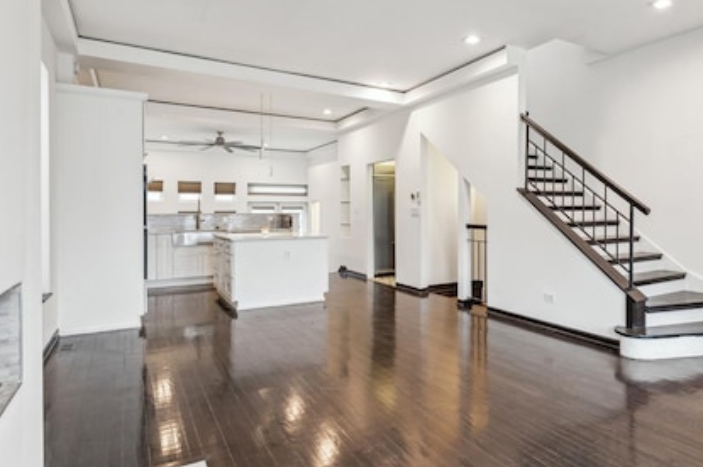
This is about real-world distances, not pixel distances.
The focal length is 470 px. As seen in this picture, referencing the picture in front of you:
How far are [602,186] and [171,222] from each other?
25.5ft

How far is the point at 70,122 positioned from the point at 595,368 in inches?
218

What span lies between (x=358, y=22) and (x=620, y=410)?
4218 mm

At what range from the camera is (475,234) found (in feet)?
23.2

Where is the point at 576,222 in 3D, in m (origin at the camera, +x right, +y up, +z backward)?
(2.58, 0.13, -5.00)

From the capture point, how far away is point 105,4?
4.68m

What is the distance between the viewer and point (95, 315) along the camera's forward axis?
5457 millimetres

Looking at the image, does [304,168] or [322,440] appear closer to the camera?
[322,440]

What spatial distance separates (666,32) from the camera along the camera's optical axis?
457cm

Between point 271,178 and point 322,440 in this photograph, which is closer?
point 322,440

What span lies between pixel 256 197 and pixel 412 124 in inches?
256

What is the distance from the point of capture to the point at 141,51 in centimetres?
585

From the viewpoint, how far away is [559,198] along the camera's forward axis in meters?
5.65

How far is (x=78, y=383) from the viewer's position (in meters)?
3.93

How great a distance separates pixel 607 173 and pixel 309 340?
4.12 m

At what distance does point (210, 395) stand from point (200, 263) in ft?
19.0

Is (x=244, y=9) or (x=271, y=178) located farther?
(x=271, y=178)

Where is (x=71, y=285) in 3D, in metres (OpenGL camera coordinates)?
(-2.81, -0.52, -5.33)

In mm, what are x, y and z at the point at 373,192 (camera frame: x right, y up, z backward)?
(468, 791, -8811)

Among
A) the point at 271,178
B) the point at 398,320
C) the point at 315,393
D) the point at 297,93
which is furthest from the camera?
the point at 271,178

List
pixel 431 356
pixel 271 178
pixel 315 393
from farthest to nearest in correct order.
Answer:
pixel 271 178 > pixel 431 356 > pixel 315 393

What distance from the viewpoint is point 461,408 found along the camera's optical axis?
3.02 m

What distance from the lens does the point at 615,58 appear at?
532cm
